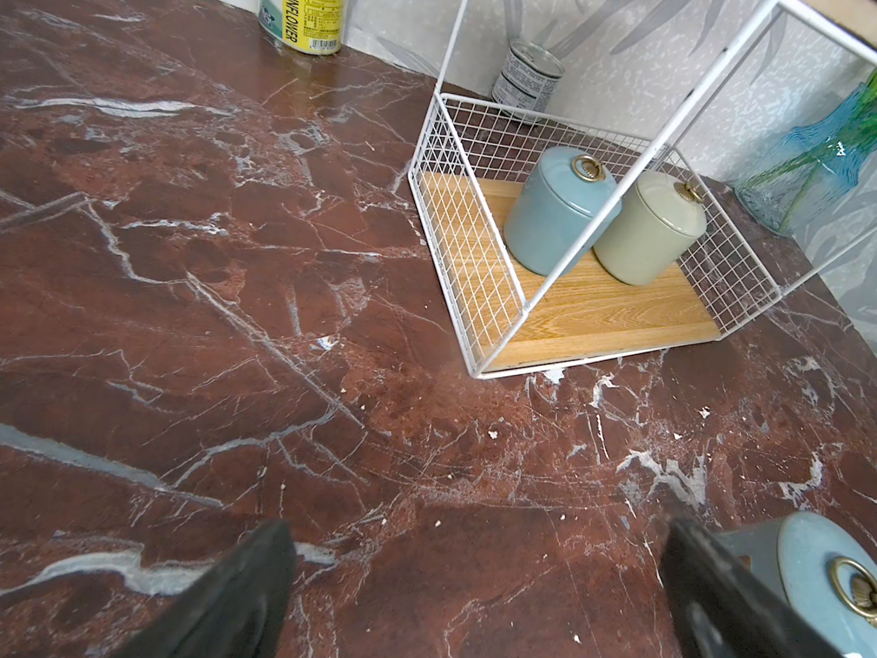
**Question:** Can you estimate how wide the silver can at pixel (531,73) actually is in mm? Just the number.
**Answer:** 66

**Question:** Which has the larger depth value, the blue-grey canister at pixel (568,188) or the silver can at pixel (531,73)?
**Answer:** silver can

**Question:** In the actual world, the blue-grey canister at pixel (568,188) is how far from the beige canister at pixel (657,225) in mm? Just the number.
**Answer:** 98

